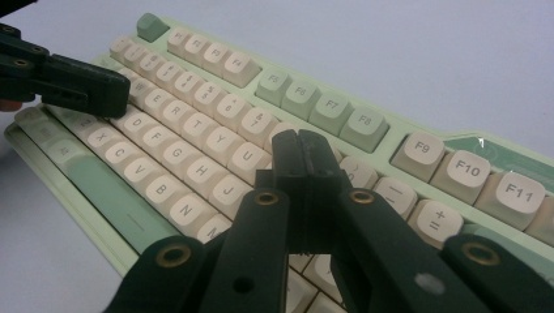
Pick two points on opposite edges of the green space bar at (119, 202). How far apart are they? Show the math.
Real size ≈ 1.7 cm
Edges: (106, 217), (132, 190)
Apparent size = √((132 - 106)² + (217 - 190)²) = 37 px
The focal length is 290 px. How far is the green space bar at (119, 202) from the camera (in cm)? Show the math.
Distance from the camera = focal length · real size / apparent size = 290 · 1.7 / 37 = 13.3 cm
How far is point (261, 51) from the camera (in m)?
0.239
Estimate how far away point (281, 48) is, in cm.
23.8
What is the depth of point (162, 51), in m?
0.205
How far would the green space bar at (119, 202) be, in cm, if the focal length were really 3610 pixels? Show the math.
Distance from the camera = focal length · real size / apparent size = 3610 · 1.7 / 37 = 165.9 cm
